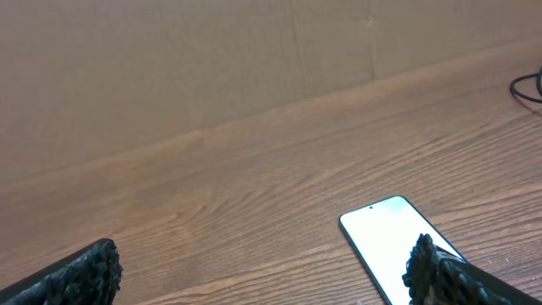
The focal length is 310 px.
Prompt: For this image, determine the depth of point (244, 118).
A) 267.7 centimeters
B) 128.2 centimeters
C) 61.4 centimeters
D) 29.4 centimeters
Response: C

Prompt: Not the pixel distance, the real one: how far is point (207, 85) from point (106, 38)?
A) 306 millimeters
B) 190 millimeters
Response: B

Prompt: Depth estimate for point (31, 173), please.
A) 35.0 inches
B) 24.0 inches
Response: B

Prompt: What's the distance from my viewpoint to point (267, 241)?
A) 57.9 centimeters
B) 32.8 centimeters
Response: B

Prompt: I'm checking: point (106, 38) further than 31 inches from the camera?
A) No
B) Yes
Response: A

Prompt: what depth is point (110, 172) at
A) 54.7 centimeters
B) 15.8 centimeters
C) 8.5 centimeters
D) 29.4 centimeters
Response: A

